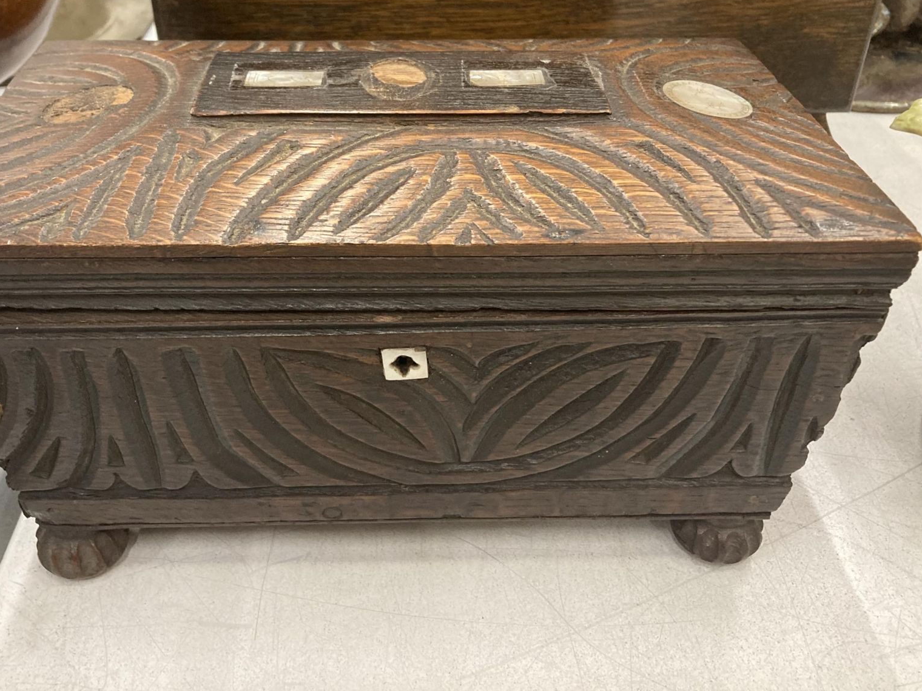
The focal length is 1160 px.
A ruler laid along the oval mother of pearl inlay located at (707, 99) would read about 3.1cm.
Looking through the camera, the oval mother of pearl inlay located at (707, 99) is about 39.5cm away.
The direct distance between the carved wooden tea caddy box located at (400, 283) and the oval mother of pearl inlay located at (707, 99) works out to 13.5cm.
